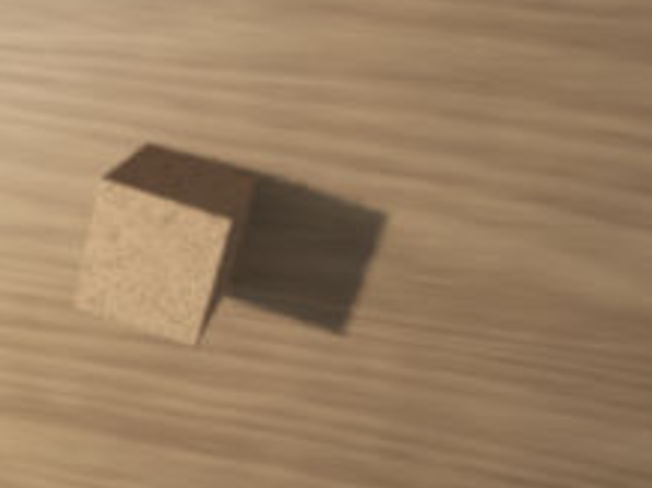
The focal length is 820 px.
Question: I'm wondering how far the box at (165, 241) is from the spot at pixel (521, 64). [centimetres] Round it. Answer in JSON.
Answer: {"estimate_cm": 19}

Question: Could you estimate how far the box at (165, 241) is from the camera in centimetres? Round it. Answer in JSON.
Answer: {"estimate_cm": 38}

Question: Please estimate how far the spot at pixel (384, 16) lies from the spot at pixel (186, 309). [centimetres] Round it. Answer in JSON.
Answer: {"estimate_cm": 17}

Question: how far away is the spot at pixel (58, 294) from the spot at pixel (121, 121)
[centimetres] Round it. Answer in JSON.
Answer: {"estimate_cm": 12}

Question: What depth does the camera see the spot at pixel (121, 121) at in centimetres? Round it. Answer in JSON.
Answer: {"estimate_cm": 45}

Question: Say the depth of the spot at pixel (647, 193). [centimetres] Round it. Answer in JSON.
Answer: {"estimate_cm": 44}

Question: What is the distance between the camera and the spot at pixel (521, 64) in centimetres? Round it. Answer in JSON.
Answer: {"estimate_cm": 43}

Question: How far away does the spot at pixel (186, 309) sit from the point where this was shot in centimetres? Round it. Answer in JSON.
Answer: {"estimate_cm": 40}

